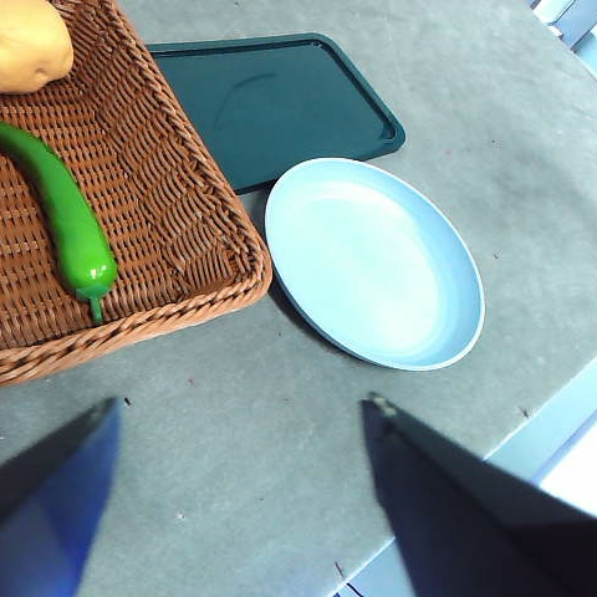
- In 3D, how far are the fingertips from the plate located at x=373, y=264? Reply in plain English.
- The separation between the fingertips and the plate located at x=373, y=264 measures 36.0 cm.
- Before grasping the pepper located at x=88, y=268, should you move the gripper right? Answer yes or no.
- No.
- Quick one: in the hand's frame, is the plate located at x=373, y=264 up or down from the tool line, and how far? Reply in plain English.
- The up/down move of the end effector in its own frame that lines it up with the plate located at x=373, y=264 is 6.6 cm down.
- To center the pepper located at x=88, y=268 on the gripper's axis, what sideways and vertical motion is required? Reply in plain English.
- The in-plane displacement from the gripper axis to the pepper located at x=88, y=268 amounts to 8.6 cm left and 2.3 cm down.
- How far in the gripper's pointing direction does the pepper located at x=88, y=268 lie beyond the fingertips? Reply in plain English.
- Projected onto the approach axis, the distance from the fingertips to the pepper located at x=88, y=268 comes to 18.8 cm.
